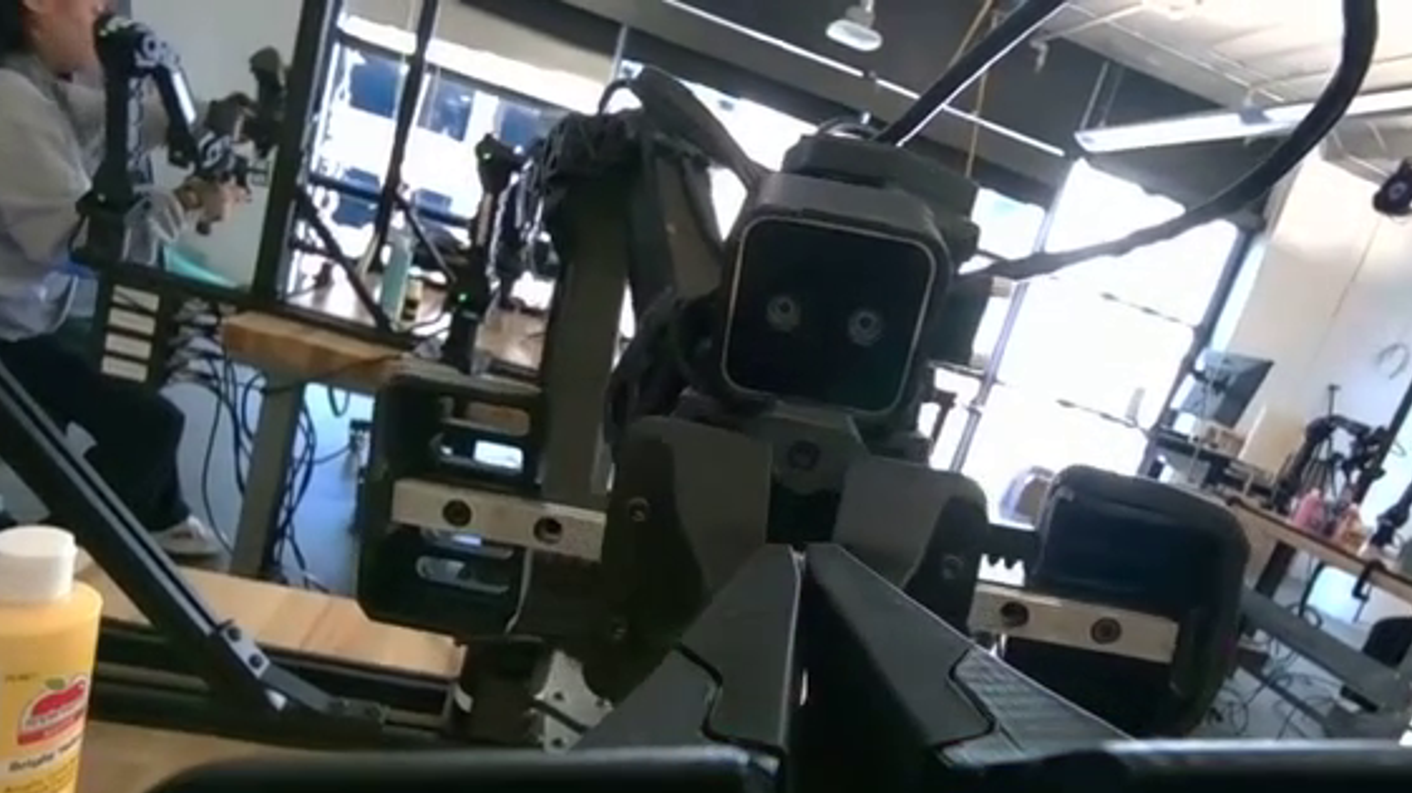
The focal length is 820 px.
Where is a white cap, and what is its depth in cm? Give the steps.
Location: (28, 570)
Endpoints: (28, 527), (28, 602)
Size in the image = 602 - 527 = 75 px
True size ≈ 3.1 cm
Depth = focal length × true size / size in the image = 820 × 3.1 / 75 = 33.9 cm
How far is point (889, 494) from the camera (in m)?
0.159
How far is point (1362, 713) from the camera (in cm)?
278.5
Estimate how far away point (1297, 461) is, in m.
3.444
